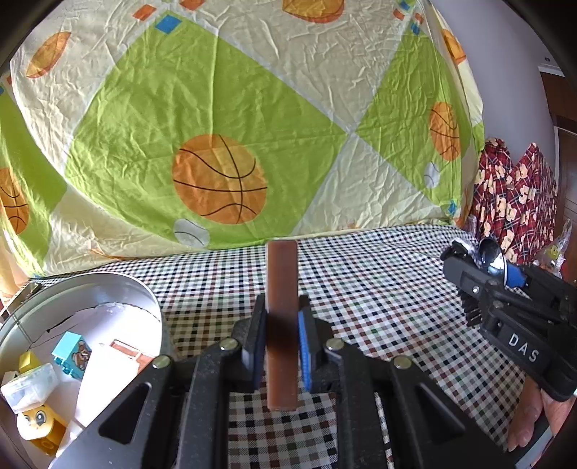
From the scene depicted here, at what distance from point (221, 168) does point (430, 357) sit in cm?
37.9

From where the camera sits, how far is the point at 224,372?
2.48 inches

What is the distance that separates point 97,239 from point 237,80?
383mm

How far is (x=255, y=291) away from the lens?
291 mm

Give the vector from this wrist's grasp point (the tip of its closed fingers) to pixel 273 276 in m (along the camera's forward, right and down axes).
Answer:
(-0.022, -0.004, -0.020)

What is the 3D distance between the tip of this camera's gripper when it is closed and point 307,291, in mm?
163

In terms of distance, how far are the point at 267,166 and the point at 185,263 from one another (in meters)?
0.215

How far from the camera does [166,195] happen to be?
0.321 metres

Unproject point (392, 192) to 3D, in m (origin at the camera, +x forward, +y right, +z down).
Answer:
(0.432, 0.243, -0.120)

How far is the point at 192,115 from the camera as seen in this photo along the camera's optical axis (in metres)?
0.275

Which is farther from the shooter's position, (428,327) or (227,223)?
(227,223)

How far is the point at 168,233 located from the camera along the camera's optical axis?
36.6 cm

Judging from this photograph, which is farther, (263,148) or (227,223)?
(227,223)

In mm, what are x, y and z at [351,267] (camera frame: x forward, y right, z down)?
(340, 111, 33)

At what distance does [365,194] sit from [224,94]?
32.5cm

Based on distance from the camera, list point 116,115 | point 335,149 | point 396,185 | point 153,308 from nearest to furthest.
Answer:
point 153,308 → point 116,115 → point 335,149 → point 396,185

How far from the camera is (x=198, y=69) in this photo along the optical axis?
242mm

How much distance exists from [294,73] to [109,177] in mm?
356

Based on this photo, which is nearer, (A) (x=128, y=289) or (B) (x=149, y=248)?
(A) (x=128, y=289)

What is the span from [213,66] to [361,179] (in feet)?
1.126

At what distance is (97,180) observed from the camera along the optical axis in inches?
10.62

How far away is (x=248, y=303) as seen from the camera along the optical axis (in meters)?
0.268

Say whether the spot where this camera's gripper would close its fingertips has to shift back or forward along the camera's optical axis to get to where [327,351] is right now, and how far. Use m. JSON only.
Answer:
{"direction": "back", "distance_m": 0.058}

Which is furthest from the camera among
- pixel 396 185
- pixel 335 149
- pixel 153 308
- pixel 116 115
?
pixel 396 185

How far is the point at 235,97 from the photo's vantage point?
281 mm

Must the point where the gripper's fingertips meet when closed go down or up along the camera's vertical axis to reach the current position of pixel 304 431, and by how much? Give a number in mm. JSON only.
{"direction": "down", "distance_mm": 102}

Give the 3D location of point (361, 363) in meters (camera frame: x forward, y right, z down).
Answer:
(0.064, 0.027, 0.040)
